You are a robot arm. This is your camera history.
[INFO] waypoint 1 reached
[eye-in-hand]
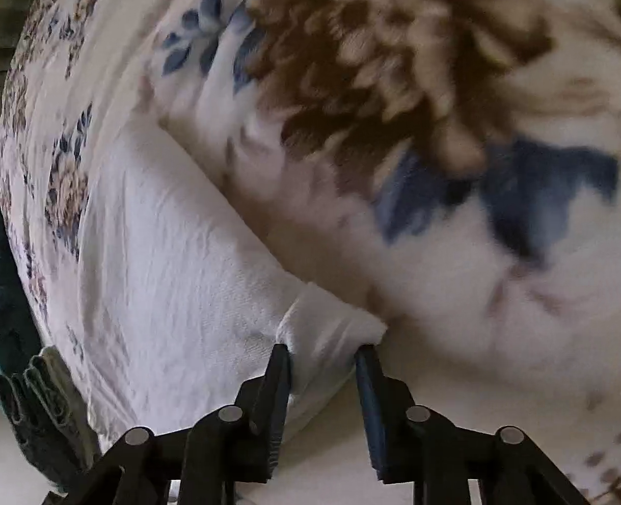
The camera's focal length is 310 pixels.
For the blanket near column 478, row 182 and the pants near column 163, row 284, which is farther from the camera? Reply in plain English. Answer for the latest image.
That's the pants.

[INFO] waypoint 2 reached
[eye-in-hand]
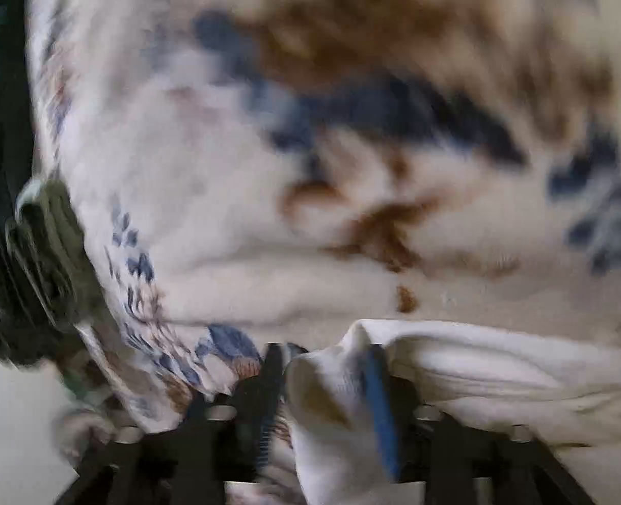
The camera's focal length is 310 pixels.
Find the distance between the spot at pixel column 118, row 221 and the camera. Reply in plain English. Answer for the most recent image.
Maybe 22.7 cm.

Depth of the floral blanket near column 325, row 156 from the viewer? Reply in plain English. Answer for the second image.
Approximately 10.1 cm.

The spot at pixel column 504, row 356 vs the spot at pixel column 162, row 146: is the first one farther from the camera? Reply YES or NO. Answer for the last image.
NO

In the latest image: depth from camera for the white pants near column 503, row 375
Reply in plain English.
Maybe 9.1 cm.

